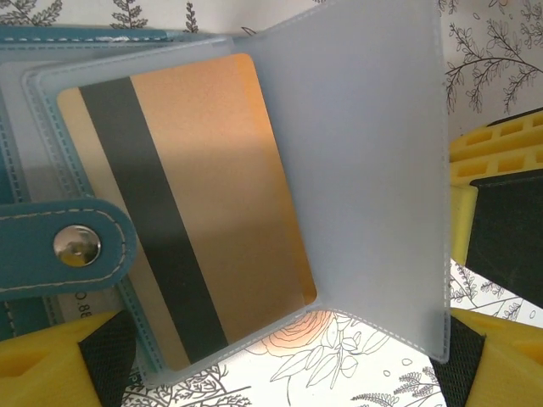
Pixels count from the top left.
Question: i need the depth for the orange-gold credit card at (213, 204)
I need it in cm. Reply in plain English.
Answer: Seen from the camera, the orange-gold credit card at (213, 204) lies at a depth of 10.2 centimeters.

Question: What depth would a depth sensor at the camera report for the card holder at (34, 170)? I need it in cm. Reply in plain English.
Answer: The estimated depth of the card holder at (34, 170) from the camera is 8.5 centimeters.

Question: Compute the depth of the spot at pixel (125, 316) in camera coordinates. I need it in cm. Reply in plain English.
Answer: From the viewpoint of this photo, the spot at pixel (125, 316) is 8.9 centimeters away.

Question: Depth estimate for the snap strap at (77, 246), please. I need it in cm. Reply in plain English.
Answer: Looking through the camera, the snap strap at (77, 246) is about 7.3 centimeters away.

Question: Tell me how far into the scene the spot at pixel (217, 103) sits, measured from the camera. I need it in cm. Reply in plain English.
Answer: The estimated depth of the spot at pixel (217, 103) from the camera is 10.1 centimeters.

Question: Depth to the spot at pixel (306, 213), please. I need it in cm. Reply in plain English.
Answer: The estimated depth of the spot at pixel (306, 213) from the camera is 11.5 centimeters.

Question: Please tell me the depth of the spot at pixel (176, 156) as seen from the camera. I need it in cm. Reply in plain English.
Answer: In camera coordinates, the spot at pixel (176, 156) has a depth of 9.7 centimeters.

